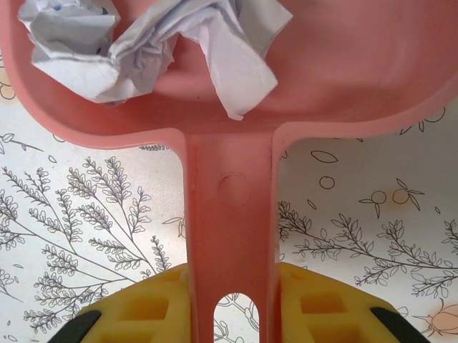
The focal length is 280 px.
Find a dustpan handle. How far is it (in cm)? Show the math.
Location: (231, 169)
Edge pixels: (186, 238), (277, 238)
Size in the image = 277 - 186 = 91 px
Actual size ≈ 2.4 cm
Distance = focal length · actual size / size in the image = 280 · 2.4 / 91 = 7.4 cm
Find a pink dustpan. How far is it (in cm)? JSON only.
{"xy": [363, 68], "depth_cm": 10.5}
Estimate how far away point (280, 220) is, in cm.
12.3
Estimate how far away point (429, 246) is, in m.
0.121
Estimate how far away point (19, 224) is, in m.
0.132
